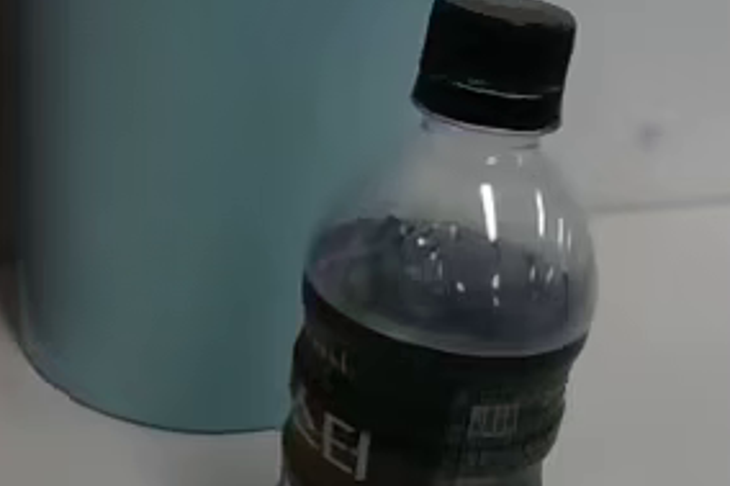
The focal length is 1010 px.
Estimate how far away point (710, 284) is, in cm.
56.9
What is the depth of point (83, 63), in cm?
31.4
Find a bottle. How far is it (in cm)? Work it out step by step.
Location: (440, 335)
Edge pixels: (305, 321), (564, 386)
Apparent size = √((564 − 305)² + (386 − 321)²) = 267 px
True size ≈ 6.1 cm
Distance from the camera = focal length × true size ÷ apparent size = 1010 × 6.1 ÷ 267 = 23.1 cm
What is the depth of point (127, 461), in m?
0.360
